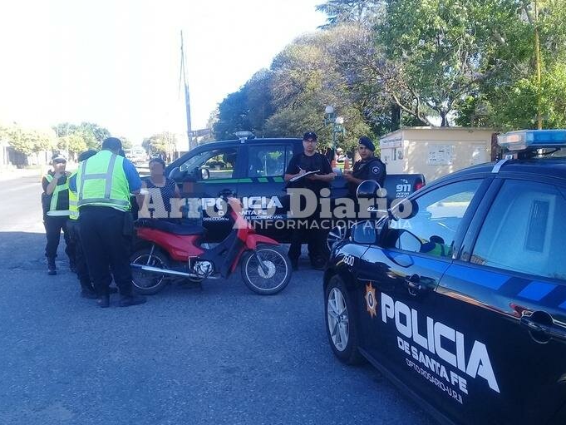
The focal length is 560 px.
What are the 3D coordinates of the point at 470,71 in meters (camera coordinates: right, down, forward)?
(6.20, -4.67, 18.59)

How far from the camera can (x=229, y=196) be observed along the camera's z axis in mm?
7770

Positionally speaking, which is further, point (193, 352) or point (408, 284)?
point (193, 352)

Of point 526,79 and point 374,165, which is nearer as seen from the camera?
point 374,165

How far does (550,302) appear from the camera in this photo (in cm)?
234

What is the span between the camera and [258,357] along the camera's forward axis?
4.83 metres

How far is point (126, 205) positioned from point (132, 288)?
106cm

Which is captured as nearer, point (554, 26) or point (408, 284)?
point (408, 284)

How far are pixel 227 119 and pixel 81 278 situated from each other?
4723 cm

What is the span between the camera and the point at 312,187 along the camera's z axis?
7.81 metres

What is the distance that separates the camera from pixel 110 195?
236 inches

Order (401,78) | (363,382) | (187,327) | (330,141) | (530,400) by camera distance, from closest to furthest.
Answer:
(530,400), (363,382), (187,327), (401,78), (330,141)

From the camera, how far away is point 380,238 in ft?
13.2

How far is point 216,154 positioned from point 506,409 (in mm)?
6161

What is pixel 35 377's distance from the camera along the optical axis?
14.5 feet

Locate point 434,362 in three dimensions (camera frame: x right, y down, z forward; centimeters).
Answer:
(85, 84, 317)

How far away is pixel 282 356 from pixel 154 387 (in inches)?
45.5

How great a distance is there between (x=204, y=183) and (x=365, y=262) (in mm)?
4269

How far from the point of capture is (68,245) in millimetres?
7969

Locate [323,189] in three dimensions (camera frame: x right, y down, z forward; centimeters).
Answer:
(57, -33, 791)

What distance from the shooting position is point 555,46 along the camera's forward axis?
15.9 metres

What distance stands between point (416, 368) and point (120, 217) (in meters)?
3.84

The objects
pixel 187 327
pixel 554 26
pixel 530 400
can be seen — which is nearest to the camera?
pixel 530 400
